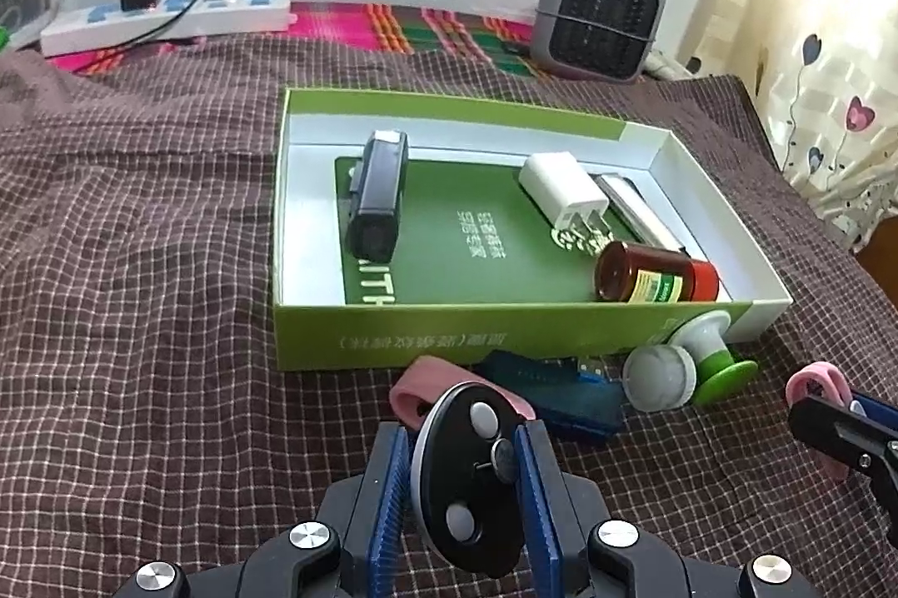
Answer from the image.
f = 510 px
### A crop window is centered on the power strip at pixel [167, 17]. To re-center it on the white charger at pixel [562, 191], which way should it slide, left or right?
right

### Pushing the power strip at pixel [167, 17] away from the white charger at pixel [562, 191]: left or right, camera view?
left

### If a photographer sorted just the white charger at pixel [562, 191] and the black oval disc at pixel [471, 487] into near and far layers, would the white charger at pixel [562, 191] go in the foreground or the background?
the background

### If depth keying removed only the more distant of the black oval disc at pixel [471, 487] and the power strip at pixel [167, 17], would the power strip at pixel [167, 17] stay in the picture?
no

